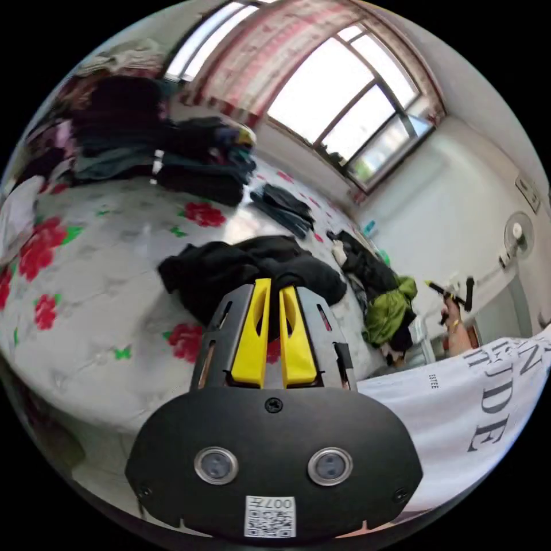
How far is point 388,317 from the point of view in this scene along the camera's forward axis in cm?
65.3

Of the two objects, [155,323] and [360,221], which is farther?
[360,221]

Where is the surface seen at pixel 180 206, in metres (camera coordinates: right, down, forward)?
(-0.371, -0.273, 0.507)

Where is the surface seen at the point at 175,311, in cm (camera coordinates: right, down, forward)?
(-23.7, 7.4, 32.1)

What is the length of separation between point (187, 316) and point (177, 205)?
1.433 feet

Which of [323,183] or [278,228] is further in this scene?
[323,183]

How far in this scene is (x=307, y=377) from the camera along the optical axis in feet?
0.203

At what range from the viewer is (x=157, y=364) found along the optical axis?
23.8 cm

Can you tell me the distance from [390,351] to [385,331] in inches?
5.33

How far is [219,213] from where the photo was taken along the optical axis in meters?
0.611

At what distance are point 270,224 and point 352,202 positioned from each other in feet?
7.354

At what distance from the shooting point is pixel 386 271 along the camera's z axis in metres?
0.937

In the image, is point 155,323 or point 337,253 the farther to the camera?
point 337,253

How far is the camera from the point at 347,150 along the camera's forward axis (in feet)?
6.434

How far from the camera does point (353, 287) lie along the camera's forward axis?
2.917ft

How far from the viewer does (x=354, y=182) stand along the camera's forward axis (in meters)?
2.039

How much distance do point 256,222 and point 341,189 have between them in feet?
7.021

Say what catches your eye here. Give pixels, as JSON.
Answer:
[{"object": "black pants", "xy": [252, 274]}, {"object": "floral bedspread", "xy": [97, 270]}]
